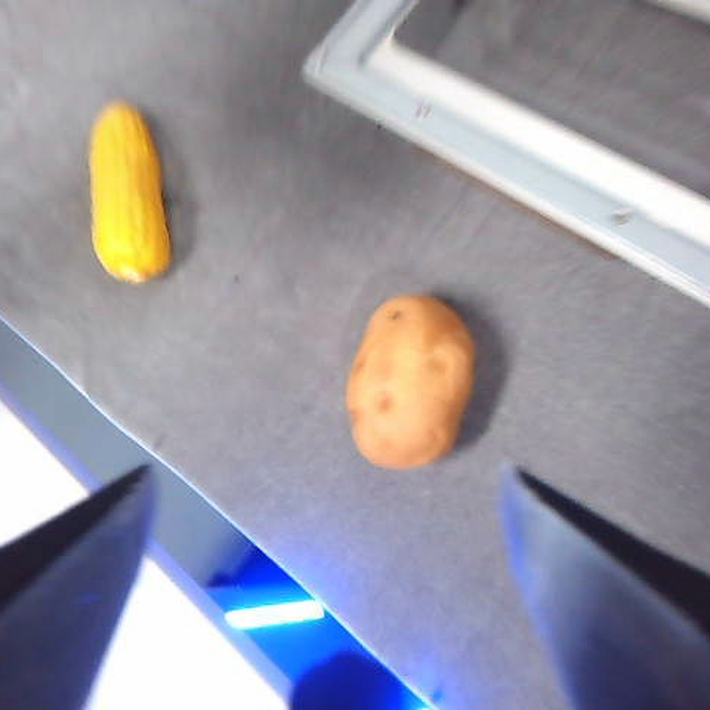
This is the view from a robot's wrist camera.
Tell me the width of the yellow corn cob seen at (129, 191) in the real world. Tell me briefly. The true width of the yellow corn cob seen at (129, 191) is 1.8 inches.
